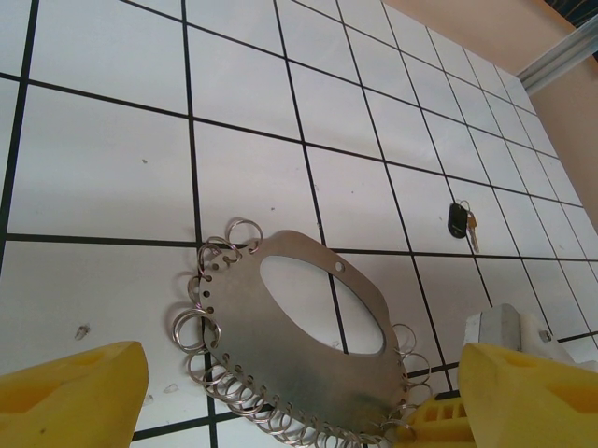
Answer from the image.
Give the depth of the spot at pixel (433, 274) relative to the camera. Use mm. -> 345
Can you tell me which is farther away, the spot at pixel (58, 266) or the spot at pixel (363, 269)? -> spot at pixel (363, 269)
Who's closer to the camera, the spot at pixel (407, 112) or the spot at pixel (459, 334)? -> spot at pixel (459, 334)
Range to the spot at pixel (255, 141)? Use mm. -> 295
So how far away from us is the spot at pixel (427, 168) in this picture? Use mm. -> 417
